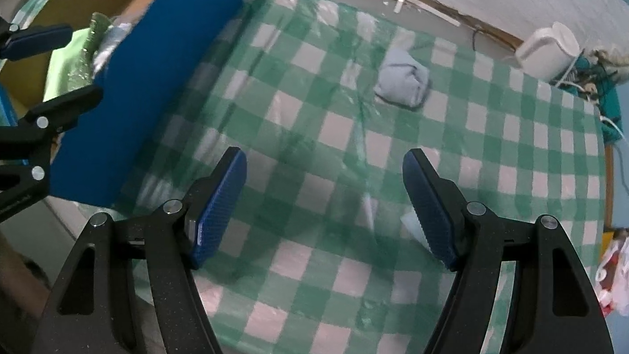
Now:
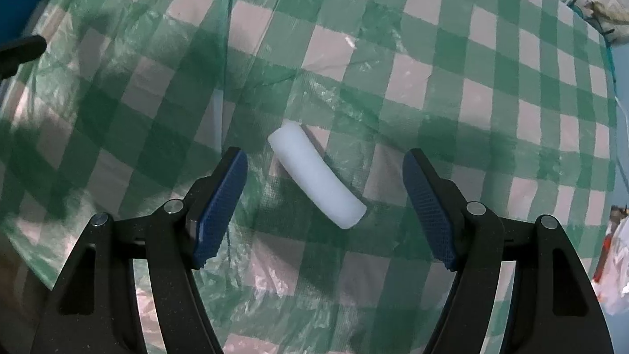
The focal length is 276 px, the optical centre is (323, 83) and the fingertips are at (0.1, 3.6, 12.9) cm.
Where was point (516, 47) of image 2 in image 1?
[532, 136]
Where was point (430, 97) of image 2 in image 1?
[481, 180]
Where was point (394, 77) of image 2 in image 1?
[462, 172]
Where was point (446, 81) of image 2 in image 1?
[490, 169]
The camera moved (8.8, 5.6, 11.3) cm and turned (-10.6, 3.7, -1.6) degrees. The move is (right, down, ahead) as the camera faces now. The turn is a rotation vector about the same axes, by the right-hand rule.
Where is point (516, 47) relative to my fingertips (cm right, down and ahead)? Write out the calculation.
In image 1: (532, 136)
Lens distortion: too large to triangulate
Estimated depth ≈ 20.1 cm
Right of the camera ≈ 17.3 cm
Down from the camera ≈ -3.2 cm
From the fingertips = (right, down, depth) − fingertips = (17.3, -3.2, 20.1) − (0.1, 3.6, 12.9) = (17.2, -6.8, 7.2) cm
Between the fingers? no
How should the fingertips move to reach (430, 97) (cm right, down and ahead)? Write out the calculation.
In image 1: (481, 180)
Lens distortion: too large to triangulate
Estimated depth ≈ 18.1 cm
Right of the camera ≈ 7.4 cm
Down from the camera ≈ 1.0 cm
From the fingertips = (right, down, depth) − fingertips = (7.4, 1.0, 18.1) − (0.1, 3.6, 12.9) = (7.3, -2.6, 5.2) cm
Between the fingers? no
